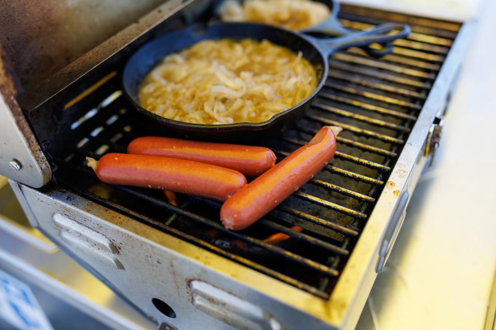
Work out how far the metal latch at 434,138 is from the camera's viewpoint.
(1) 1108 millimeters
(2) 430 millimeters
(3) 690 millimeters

3

